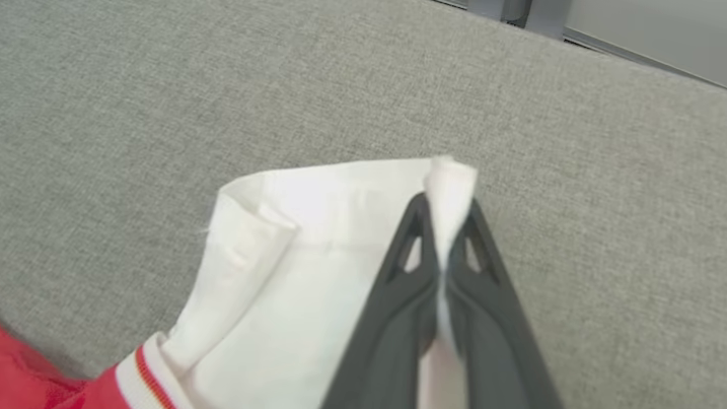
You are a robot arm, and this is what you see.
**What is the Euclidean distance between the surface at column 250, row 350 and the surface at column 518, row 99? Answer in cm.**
Best guess: 13.1 cm.

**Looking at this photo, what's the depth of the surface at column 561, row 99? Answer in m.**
Around 0.190 m.

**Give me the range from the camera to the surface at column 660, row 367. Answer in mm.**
About 143 mm from the camera.

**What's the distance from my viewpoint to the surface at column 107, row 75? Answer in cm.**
Close to 21.5 cm.

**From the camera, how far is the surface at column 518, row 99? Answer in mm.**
That's 190 mm.

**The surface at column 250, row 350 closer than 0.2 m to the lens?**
yes

